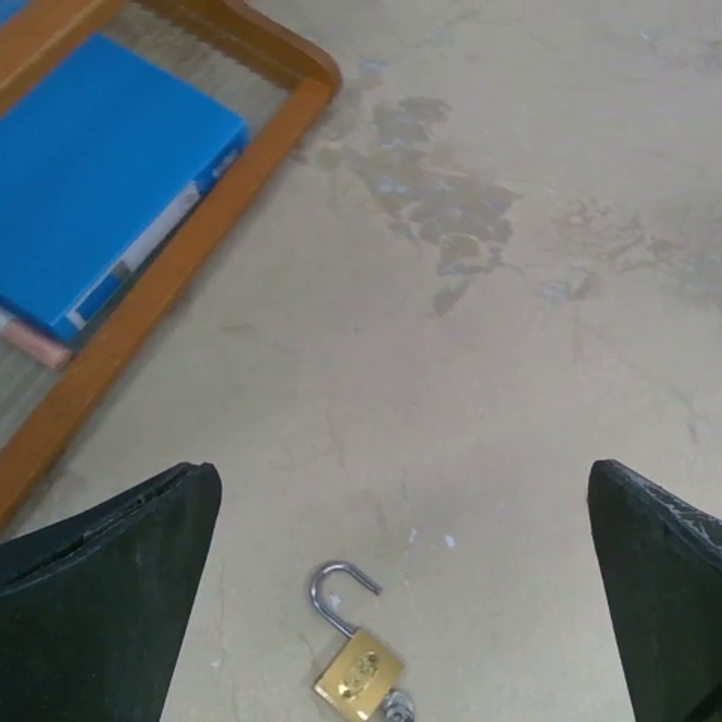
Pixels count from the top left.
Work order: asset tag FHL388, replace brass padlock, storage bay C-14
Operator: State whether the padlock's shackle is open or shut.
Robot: It is open.
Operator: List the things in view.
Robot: A padlock, a brown wooden frame, a blue box-like item, a pinkish stick-like object and two dark gripper fingers on a worn surface.
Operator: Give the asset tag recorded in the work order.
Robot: FHL388
Operator: how far ahead of the gripper tips is the point at pixel 57,181 along its axis
Report lengths in cm. A rough figure will do.
Robot: About 22 cm along the axis.
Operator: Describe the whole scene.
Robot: A worn, pale surface with patches of peeling and staining is seen from above, with a brass-coloured padlock near the bottom. At the upper left is a brown wooden-framed tray or box holding a flat blue item and a pinkish stick-like object. Two dark gripper fingers reach in from the lower left and right.
